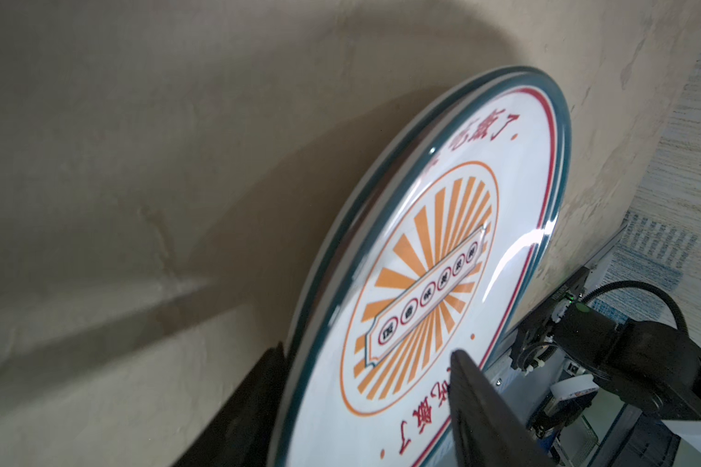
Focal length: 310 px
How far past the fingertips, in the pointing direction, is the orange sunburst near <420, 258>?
Still 0.044 meters.

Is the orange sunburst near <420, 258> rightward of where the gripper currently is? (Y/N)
Y

